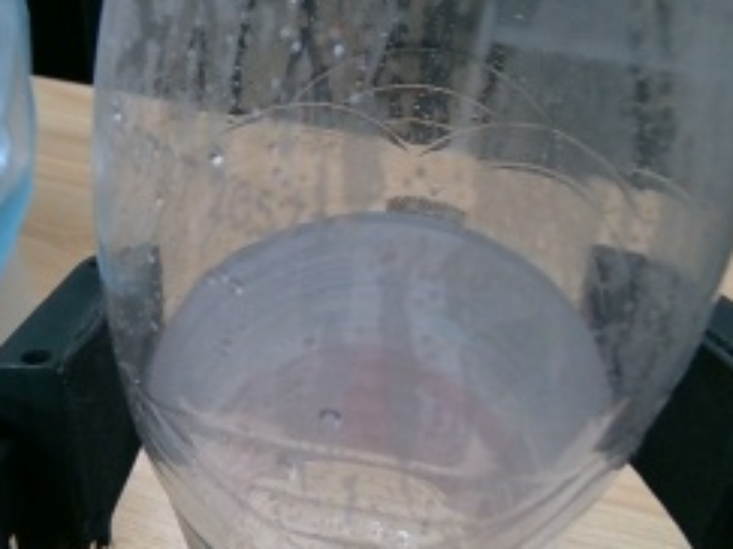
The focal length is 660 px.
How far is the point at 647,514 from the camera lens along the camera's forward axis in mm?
269

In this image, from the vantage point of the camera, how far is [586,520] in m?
0.264

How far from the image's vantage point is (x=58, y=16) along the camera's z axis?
1.175 metres

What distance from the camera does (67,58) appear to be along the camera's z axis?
1.220m

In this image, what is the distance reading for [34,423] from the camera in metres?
0.069

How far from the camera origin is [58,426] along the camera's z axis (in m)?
0.069

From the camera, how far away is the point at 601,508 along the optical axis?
26.9 cm

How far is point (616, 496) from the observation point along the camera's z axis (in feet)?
0.899

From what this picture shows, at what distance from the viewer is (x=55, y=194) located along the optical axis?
39.6cm
